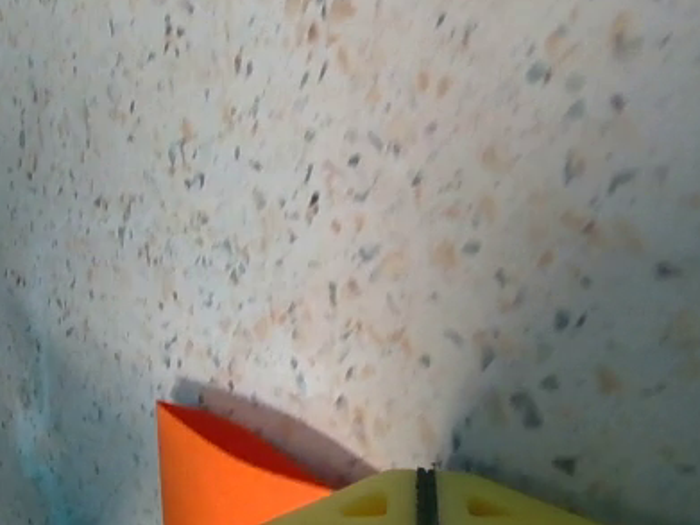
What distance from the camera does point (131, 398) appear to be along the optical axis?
0.524 feet

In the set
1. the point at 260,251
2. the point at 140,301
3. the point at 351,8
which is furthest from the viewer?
the point at 140,301

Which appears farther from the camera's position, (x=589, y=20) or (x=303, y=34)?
(x=303, y=34)

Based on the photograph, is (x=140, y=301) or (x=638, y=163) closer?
(x=638, y=163)

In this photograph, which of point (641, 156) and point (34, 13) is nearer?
point (641, 156)

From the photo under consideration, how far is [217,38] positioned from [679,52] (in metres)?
0.08

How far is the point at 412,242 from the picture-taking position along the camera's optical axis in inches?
3.72

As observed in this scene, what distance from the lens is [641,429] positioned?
74mm

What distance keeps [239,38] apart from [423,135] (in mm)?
43

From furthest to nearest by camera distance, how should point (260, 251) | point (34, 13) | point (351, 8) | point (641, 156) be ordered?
1. point (34, 13)
2. point (260, 251)
3. point (351, 8)
4. point (641, 156)

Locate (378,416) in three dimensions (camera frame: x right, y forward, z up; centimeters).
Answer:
(0.4, 10.3, -2.3)

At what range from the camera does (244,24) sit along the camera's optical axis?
0.12 m

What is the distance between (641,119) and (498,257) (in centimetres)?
2.4

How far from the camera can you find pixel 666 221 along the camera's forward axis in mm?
69

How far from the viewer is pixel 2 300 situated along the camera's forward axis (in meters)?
0.21

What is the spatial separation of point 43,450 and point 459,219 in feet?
0.52

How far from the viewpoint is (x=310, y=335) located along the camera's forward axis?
0.369 feet

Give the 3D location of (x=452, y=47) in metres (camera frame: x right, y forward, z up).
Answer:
(0.013, 0.086, 0.027)

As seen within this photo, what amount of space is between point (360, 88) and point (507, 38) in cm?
2.5

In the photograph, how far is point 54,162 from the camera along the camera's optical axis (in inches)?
6.84

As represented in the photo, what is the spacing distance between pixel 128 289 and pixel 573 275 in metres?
0.11

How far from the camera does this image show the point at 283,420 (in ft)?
0.40

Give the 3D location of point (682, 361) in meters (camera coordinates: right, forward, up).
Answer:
(0.034, 0.070, -0.010)
